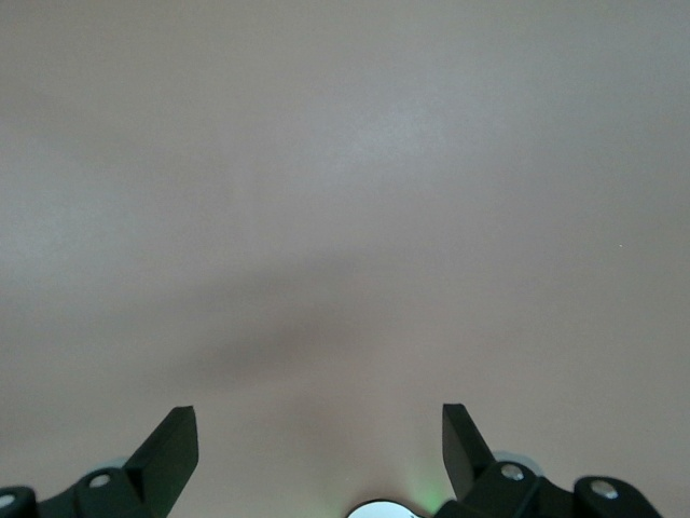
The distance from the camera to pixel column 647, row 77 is 23.8 inches.
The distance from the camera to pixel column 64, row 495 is 4.1 inches.
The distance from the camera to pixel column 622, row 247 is 25.6 inches.
